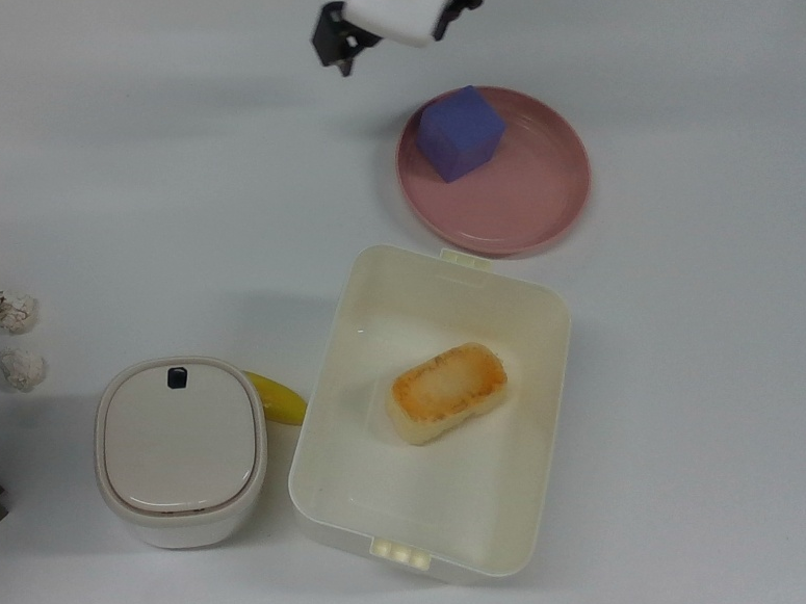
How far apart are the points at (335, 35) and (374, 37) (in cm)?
4.1
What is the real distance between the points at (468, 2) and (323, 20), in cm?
13.4
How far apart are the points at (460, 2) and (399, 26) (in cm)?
18.9
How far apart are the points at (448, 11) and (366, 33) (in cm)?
7.2
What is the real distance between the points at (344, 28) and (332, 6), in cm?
2.0
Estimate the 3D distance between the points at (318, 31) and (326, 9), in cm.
3.0
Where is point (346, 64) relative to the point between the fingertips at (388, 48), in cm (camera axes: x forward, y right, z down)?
-2.7, -4.0, 2.2
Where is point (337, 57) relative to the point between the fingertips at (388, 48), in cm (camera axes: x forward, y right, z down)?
-4.1, -5.0, 1.9
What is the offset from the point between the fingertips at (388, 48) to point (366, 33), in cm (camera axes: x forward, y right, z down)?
-6.5, -2.7, 0.4
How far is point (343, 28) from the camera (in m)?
0.74
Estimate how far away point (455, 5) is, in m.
0.80
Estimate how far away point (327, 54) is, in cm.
78.0
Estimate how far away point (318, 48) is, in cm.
79.1
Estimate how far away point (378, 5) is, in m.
0.64
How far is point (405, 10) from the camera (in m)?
0.64
